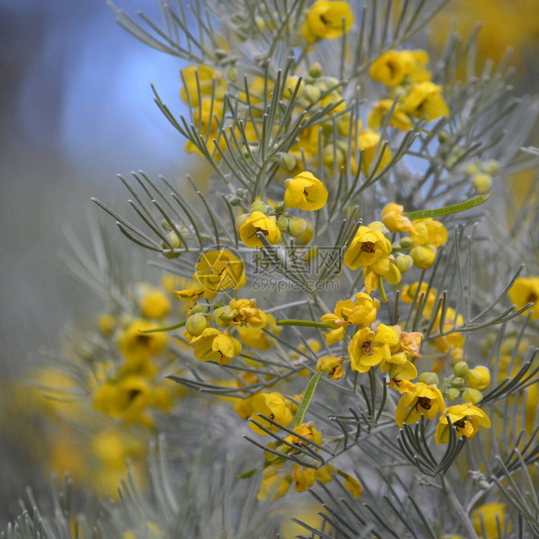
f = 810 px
How far would I have to move to get from the yellow flower located at <350, 316> to the cluster of yellow flowers located at <407, 88> in a straight line?
A. 3.8 cm B. 2.1 cm C. 6.7 cm D. 11.9 cm
Answer: D
Where along the depth axis is the cluster of yellow flowers located at <407, 88>, counting from the camera?
A. 30.5 cm B. 44.2 cm
Answer: A
Which one is closer up, pixel <121, 309> or the green stem located at <301, 323>?
A. the green stem located at <301, 323> B. pixel <121, 309>
Answer: A
How much farther into the scene does pixel <150, 363> lie than the yellow flower located at <350, 316>?
A. 14.6 cm B. 7.2 cm
Answer: A
How far does the camera sit from pixel <120, 287>?
A. 27.8 cm B. 39.0 cm
Answer: B
